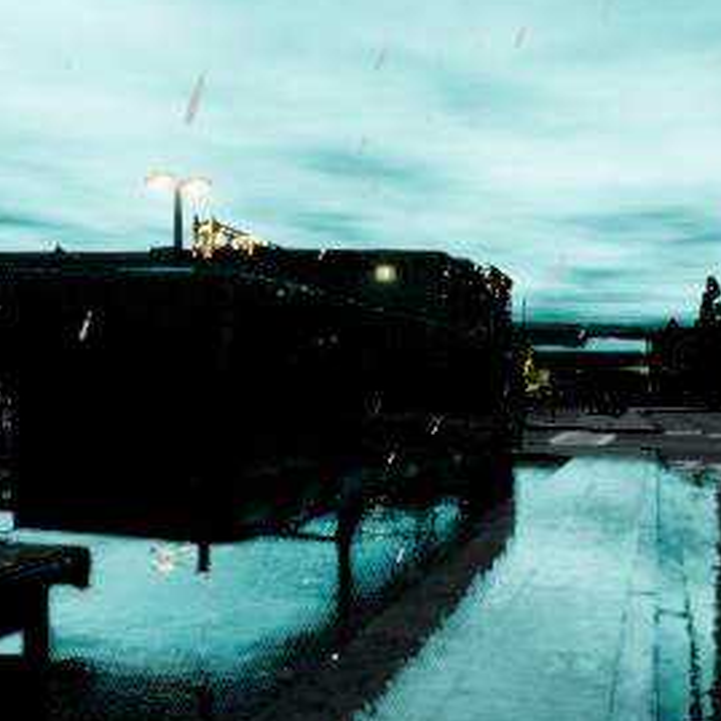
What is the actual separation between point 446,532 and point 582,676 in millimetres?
9599

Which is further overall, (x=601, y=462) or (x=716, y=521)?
(x=601, y=462)

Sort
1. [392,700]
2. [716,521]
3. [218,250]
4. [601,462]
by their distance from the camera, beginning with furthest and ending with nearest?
[218,250] → [601,462] → [716,521] → [392,700]

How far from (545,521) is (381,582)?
4089 millimetres

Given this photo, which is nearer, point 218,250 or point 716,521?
point 716,521

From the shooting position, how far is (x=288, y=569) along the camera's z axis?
42.8 feet

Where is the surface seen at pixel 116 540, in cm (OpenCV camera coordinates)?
(-403, 321, 1512)

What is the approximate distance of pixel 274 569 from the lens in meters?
13.0

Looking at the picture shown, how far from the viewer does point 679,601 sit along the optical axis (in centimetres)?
994

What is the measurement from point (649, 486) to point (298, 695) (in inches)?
618

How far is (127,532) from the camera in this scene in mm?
9284

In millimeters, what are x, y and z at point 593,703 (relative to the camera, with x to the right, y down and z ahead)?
(1810, 2693, 6184)

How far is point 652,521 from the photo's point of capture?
14.8 m

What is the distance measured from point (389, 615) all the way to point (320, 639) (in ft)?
3.71

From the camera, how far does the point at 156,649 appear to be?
918 centimetres

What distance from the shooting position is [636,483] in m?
20.9

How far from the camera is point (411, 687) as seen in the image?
6.63 metres

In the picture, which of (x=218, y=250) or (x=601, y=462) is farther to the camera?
(x=218, y=250)

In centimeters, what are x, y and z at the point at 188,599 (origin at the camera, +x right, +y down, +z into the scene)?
(-215, 320, 1131)

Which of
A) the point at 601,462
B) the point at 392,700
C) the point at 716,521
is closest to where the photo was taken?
the point at 392,700

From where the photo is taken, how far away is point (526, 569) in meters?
10.9

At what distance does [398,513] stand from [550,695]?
1235 cm

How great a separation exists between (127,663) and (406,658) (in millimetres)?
3072
